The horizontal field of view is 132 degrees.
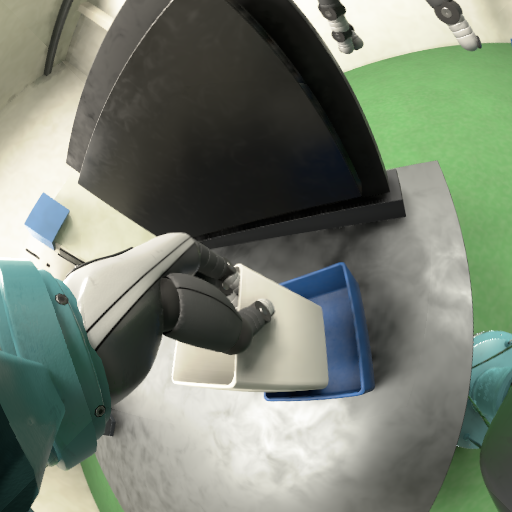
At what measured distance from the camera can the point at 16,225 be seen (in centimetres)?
242.7

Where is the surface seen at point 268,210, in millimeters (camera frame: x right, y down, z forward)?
(23, -82, 396)

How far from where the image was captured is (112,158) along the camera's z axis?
0.344 m

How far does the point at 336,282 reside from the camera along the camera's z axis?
0.338m

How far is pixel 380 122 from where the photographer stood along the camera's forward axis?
1.673m

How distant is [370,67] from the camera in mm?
2337

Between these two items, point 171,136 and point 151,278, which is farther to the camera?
point 171,136

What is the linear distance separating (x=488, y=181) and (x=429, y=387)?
1.553 m

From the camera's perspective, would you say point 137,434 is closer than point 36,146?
Yes

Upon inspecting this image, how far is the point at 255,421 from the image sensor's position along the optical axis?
1.068ft

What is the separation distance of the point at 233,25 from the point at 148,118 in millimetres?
183

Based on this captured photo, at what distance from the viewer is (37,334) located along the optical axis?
0.089 ft

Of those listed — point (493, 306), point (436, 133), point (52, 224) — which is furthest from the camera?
point (52, 224)

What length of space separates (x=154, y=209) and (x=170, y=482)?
0.714 m

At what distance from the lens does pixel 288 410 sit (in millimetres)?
305

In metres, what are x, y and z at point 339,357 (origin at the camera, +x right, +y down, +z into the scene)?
(0.128, 0.155, 0.300)

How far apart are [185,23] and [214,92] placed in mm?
94

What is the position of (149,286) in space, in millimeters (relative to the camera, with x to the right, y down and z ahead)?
(-37, 10, 70)

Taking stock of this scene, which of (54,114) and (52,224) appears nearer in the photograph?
(52,224)

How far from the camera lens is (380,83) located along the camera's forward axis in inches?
77.75

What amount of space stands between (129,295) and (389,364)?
0.329 metres

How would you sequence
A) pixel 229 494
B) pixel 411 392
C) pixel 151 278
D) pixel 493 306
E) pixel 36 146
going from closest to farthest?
pixel 151 278 < pixel 411 392 < pixel 229 494 < pixel 493 306 < pixel 36 146

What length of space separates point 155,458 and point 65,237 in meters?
2.759
